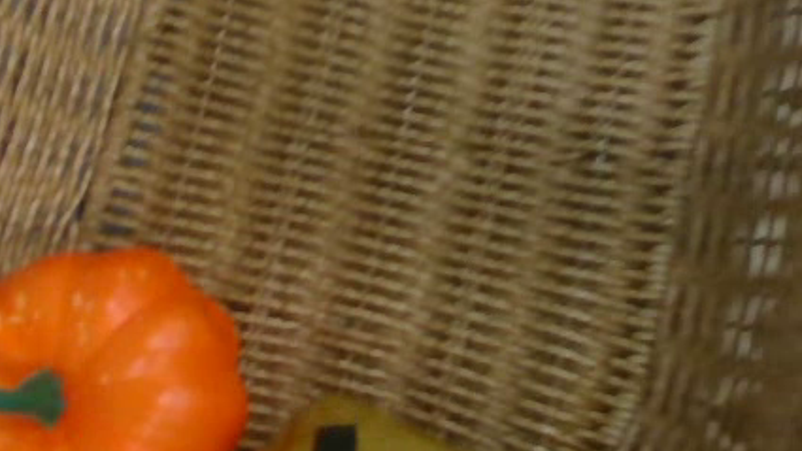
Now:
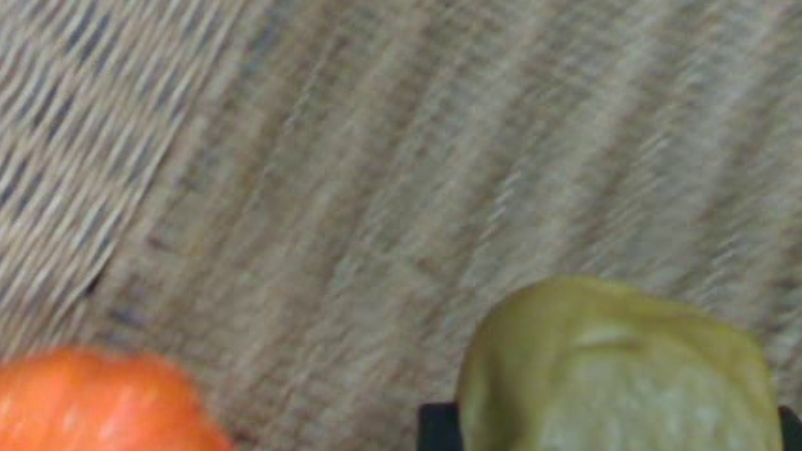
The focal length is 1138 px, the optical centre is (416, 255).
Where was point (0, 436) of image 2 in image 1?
[23, 325]
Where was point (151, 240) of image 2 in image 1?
[123, 159]
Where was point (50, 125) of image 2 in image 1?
[12, 77]
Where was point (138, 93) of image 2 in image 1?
[84, 35]
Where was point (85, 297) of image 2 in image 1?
[77, 218]
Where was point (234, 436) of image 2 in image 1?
[230, 307]
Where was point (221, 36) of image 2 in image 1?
out of view
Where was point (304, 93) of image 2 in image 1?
[231, 5]
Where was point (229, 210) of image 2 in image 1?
[184, 120]
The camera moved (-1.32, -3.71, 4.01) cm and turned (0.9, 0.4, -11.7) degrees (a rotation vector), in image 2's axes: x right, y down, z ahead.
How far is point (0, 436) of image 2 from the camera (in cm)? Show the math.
In image 1: (23, 325)
Lens distortion: small
Corrected for the turn = (23, 325) rotated by (-0.9, -0.4, 11.7) degrees = (6, 261)
Parallax in y = 261 - 436 = -175 px
Pixels from centre = 261 - 255 = 6 px
Depth = (focal length * move down - pixels from centre * move ahead) / parallax = (1138 * (-3.71) - 6 * 4.01) / (-175) = (-4221.98 - 24.06) / (-175) = -4246.04 / (-175) = 24.3 cm
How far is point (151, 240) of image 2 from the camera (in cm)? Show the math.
In image 1: (123, 159)
Lens distortion: small
Corrected for the turn = (123, 159) rotated by (-0.9, -0.4, 11.7) degrees = (139, 118)
Parallax in y = 118 - 240 = -122 px
Pixels from centre = 118 - 255 = -137 px
Depth = (focal length * move down - pixels from centre * move ahead) / parallax = (1138 * (-3.71) - (-137) * 4.01) / (-122) = (-4221.98 - (-549.37)) / (-122) = -3672.61 / (-122) = 30.1 cm
